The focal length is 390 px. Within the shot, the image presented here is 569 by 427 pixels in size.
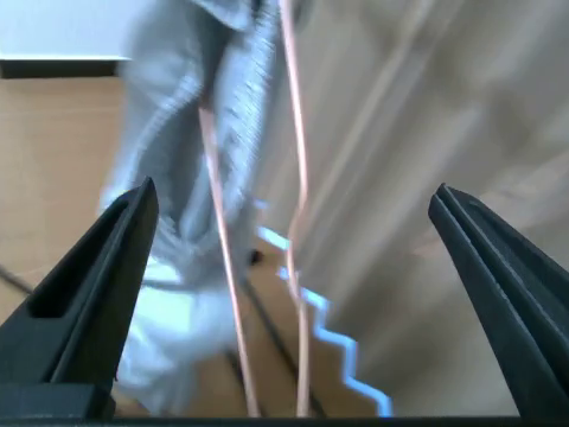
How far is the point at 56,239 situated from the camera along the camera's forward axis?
1.327 metres

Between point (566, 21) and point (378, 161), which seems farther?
point (378, 161)

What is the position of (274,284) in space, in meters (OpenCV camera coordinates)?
(-0.034, 0.229, 1.247)

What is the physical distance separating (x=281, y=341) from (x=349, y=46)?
0.814 m

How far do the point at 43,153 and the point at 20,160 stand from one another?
0.090 meters

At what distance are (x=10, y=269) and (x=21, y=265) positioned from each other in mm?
36

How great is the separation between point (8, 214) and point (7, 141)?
1.364 feet

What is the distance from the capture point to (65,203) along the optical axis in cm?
143.4

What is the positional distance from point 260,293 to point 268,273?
0.080 meters

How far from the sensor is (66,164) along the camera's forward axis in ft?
5.140

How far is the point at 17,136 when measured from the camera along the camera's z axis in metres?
1.600

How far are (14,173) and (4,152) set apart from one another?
14.5cm

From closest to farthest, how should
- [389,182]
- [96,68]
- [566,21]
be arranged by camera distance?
[566,21] → [389,182] → [96,68]

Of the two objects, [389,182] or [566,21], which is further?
[389,182]

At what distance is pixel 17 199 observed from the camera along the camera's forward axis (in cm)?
139.3

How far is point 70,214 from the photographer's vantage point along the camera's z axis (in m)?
1.411

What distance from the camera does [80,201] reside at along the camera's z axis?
57.47 inches

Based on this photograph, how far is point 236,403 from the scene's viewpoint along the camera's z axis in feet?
3.488

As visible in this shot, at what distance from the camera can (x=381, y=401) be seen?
45.33 inches

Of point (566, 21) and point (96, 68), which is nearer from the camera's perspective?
point (566, 21)

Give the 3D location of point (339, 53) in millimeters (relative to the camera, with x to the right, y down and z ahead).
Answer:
(119, -348, 846)

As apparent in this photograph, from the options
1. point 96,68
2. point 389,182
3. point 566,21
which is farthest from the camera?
point 96,68

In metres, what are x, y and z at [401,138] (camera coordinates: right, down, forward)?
(0.238, -0.154, 0.799)
